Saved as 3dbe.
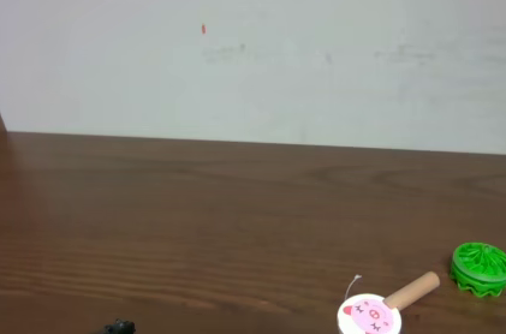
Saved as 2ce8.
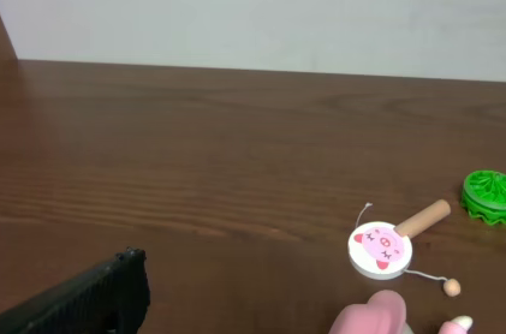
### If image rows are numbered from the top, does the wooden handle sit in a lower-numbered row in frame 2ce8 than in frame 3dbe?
yes

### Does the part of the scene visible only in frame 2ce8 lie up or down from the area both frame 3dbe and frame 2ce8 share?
down

